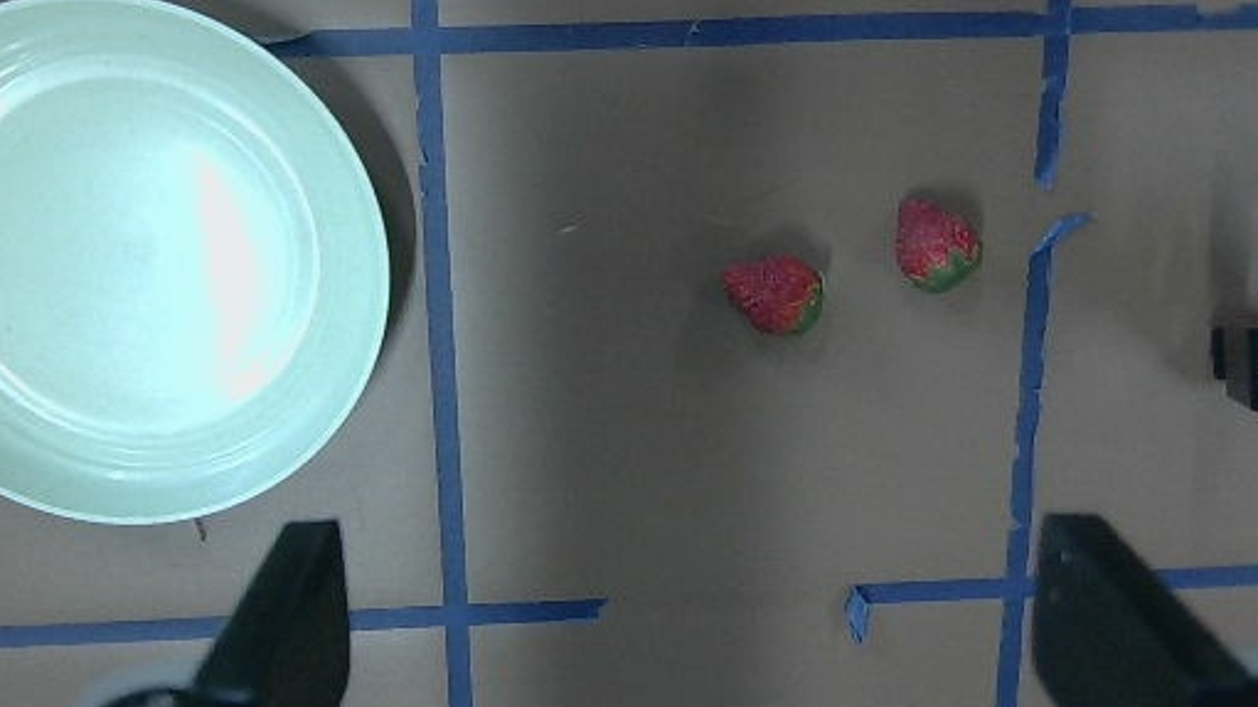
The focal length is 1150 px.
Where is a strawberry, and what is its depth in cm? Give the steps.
Pixel: (774, 289)
Edges: (736, 305), (820, 287)
Apparent size = sqrt((820 - 736)^2 + (305 - 287)^2) = 86 px
True size ≈ 3.2 cm
Depth = focal length * true size / apparent size = 1150 * 3.2 / 86 = 42.8 cm
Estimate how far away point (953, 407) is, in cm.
47.3
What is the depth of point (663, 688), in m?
0.497
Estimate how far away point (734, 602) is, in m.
0.489
